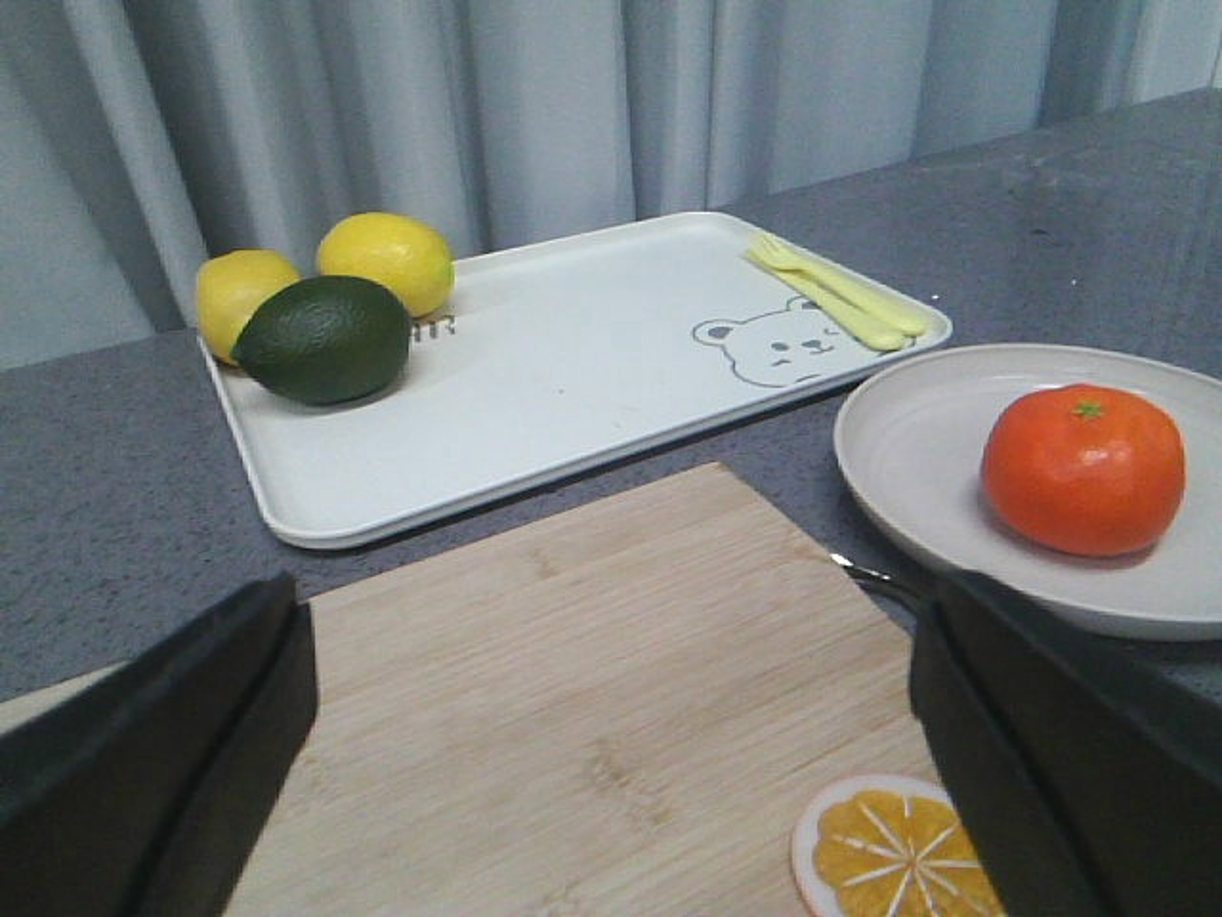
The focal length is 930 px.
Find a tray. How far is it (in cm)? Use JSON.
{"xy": [592, 348], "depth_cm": 54.0}
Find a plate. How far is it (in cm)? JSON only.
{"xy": [913, 428], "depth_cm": 44.3}
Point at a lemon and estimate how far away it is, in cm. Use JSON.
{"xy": [392, 249], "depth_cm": 54.1}
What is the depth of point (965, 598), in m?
0.095
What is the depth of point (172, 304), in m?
0.603
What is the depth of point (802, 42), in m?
0.768
